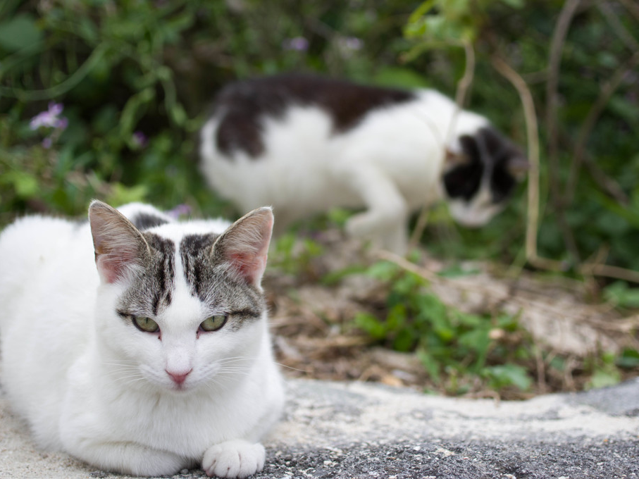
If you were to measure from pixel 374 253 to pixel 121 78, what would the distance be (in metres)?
3.11

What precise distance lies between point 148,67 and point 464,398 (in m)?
3.27

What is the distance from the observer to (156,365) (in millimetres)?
1594

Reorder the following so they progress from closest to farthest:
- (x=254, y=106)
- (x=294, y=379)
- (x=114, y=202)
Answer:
(x=294, y=379) < (x=114, y=202) < (x=254, y=106)

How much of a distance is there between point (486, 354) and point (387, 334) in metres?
0.54

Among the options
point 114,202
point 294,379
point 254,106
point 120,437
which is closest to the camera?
point 120,437

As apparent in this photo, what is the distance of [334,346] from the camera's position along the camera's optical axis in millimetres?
3403

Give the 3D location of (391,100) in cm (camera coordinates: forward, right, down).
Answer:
(468, 53, -102)

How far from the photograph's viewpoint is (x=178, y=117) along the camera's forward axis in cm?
442

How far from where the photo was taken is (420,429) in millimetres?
2134

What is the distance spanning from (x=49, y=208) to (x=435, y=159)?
2563 millimetres

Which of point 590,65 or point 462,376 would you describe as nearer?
point 462,376

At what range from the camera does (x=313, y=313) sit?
12.3 ft

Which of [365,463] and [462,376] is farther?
[462,376]

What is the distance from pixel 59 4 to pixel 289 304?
2900mm

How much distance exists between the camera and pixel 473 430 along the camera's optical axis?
2.13m

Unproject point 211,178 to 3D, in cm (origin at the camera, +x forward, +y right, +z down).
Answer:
(467, -79, -45)

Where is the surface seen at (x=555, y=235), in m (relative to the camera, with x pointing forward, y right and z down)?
(5.31, 1.97, -0.03)

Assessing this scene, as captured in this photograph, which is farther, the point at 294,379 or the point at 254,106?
the point at 254,106

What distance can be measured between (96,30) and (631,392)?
4330mm

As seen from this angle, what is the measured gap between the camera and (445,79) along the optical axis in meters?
6.30

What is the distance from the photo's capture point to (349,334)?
11.6ft

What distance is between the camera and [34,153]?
391 centimetres
